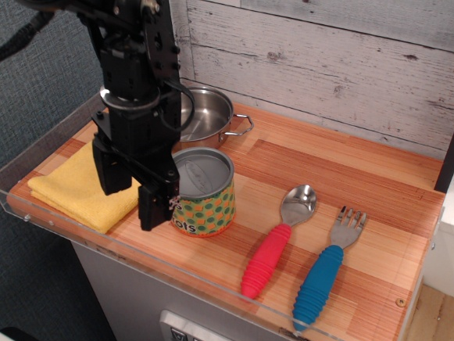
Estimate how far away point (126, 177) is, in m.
0.413
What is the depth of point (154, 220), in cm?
37.8
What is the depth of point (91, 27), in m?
0.297
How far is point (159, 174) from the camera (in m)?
0.338
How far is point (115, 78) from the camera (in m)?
0.314
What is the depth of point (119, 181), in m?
0.410
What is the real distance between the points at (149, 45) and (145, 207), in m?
0.121
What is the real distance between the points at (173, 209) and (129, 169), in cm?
4.7
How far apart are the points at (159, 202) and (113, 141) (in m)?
0.057
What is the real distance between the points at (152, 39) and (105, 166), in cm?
13.5
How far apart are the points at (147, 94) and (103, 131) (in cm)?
6.4
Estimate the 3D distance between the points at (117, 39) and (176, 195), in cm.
11.4
